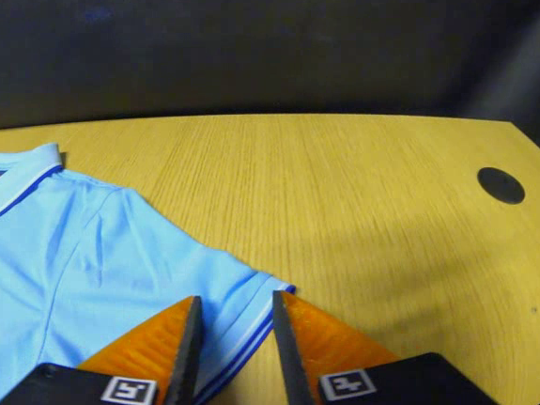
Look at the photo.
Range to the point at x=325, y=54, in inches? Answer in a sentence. The depth is 10.1 inches.
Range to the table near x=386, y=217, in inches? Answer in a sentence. The depth is 8.2 inches.
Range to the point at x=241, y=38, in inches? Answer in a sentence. The depth is 9.4 inches.
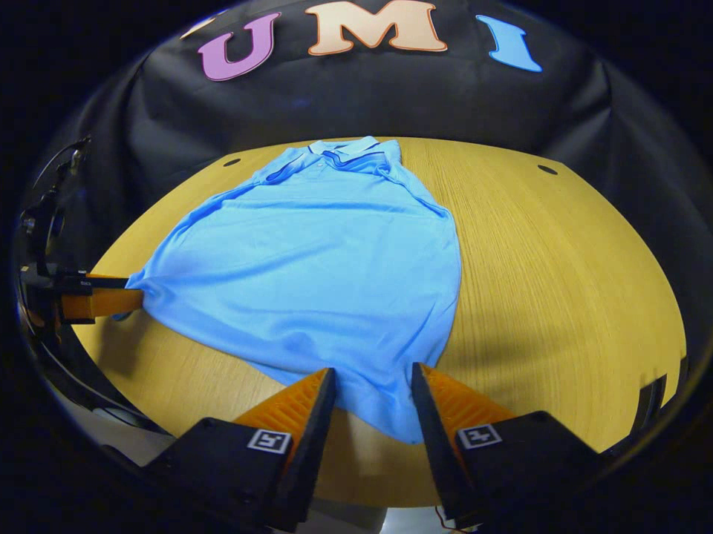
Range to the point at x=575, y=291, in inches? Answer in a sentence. The depth is 6.0 inches.
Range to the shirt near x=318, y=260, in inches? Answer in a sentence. The depth is 8.6 inches.
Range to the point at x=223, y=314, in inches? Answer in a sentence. The depth is 7.2 inches.
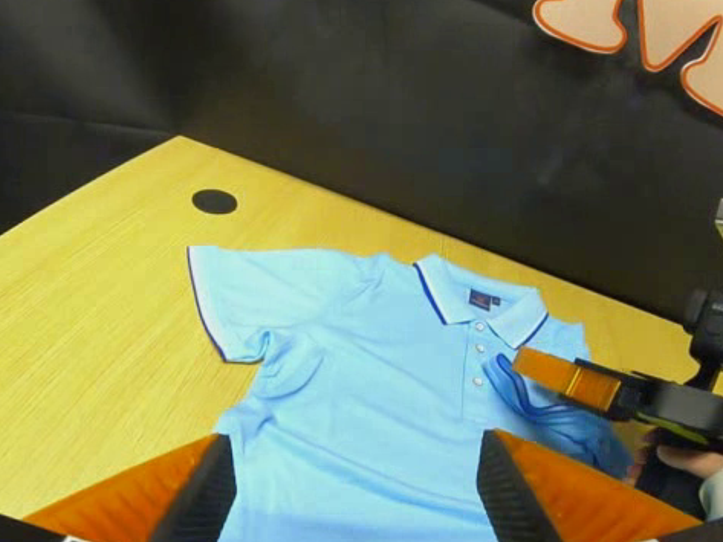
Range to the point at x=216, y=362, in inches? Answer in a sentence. The depth is 13.6 inches.
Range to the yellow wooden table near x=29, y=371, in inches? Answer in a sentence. The depth is 10.8 inches.
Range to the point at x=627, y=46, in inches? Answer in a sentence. The depth is 16.4 inches.
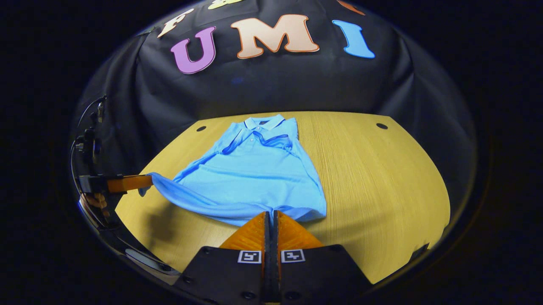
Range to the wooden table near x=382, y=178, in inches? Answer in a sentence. The depth is 9.0 inches.
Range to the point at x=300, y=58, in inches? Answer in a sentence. The depth is 16.6 inches.
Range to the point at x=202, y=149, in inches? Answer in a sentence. The depth is 16.8 inches.
